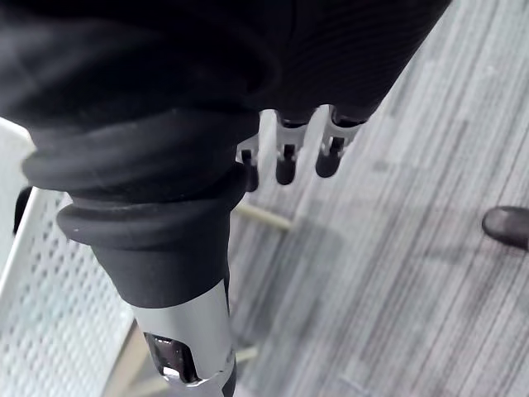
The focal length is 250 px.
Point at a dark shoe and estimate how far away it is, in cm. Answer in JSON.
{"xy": [506, 225], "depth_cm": 45.4}
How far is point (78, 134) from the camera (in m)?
0.051
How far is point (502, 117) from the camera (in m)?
0.489
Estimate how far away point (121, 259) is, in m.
0.076
